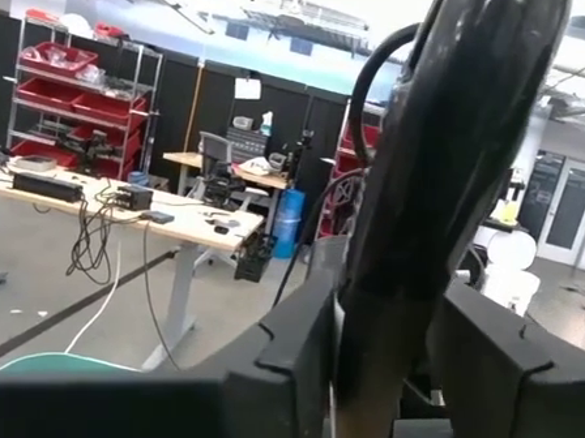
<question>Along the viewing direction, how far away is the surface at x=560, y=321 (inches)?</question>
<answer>154.2 in</answer>
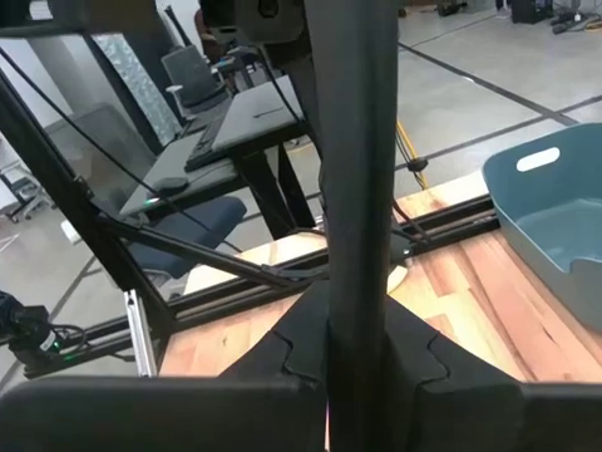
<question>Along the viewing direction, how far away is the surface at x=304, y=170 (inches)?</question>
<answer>127.4 in</answer>
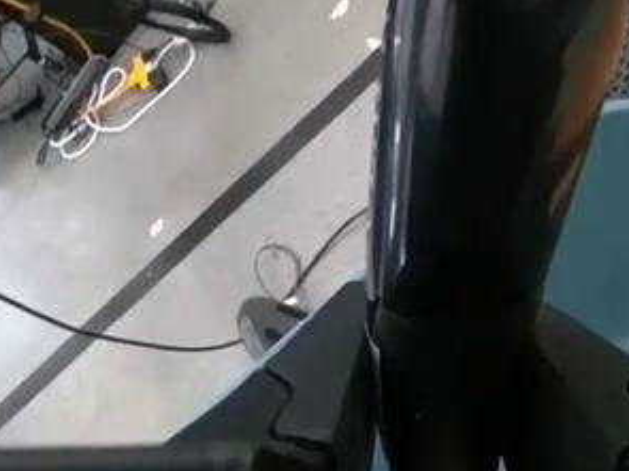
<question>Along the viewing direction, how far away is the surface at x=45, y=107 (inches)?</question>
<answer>90.4 in</answer>
